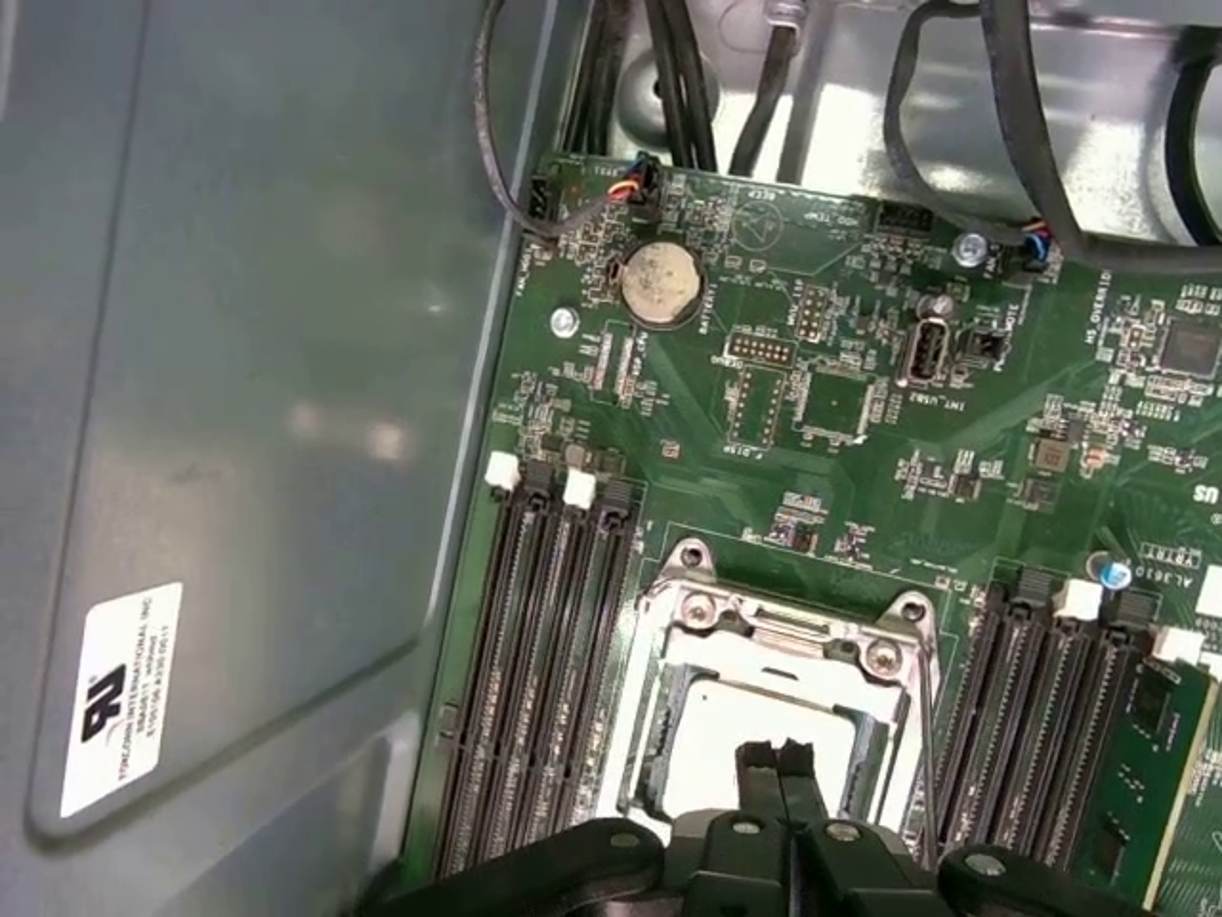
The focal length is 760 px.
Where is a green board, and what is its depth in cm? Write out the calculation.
Location: (770, 430)
Edges: (838, 607), (917, 225)
Span in pixels = sqrt((917 - 838)**2 + (607 - 225)**2) = 390 px
Actual span ~ 9.5 cm
Distance = focal length * actual span / span in pixels = 760 * 9.5 / 390 = 18.5 cm
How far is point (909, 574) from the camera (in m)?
0.186
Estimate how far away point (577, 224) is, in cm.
18.2
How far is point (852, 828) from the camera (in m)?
0.110
